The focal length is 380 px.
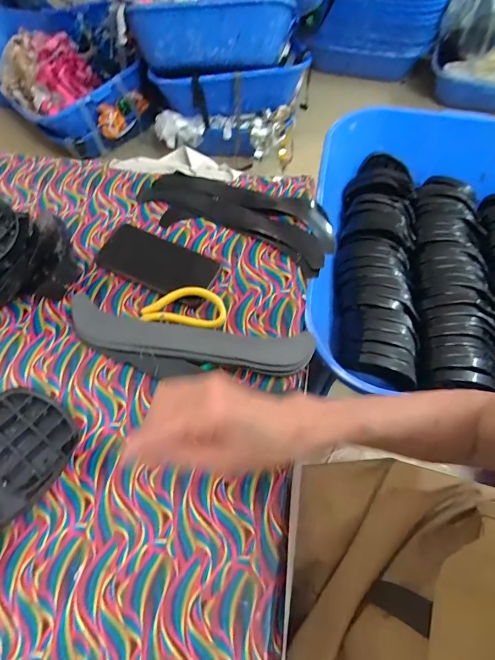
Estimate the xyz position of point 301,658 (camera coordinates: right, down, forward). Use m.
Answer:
(0.056, 0.340, 0.398)

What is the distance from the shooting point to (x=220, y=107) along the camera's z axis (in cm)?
158.5

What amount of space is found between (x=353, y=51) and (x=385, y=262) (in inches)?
72.98

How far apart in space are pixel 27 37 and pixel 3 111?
0.591 metres

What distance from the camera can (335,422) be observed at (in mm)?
317

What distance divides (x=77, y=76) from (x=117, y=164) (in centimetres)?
135.5

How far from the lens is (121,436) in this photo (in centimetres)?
41.9

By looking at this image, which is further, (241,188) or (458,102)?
(458,102)

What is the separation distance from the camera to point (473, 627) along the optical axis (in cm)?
23.8

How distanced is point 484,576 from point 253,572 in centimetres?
19.3

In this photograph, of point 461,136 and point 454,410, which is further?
point 461,136

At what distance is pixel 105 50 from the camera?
170.0 centimetres

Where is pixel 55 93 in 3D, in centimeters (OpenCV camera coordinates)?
(-75.6, -93.1, 151.7)

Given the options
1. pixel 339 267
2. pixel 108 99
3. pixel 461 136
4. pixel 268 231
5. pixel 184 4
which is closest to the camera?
pixel 268 231

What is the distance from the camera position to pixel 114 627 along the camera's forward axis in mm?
340

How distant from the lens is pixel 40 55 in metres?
1.525

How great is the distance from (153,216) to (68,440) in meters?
0.336

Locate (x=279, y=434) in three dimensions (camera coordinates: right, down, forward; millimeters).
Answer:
(24, 79, 292)

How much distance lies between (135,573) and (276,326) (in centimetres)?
29.4

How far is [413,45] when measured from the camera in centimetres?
211.1

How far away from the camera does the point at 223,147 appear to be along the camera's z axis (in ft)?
5.287

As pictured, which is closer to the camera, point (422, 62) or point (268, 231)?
point (268, 231)

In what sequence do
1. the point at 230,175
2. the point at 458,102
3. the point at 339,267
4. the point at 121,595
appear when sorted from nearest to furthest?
the point at 121,595 < the point at 230,175 < the point at 339,267 < the point at 458,102
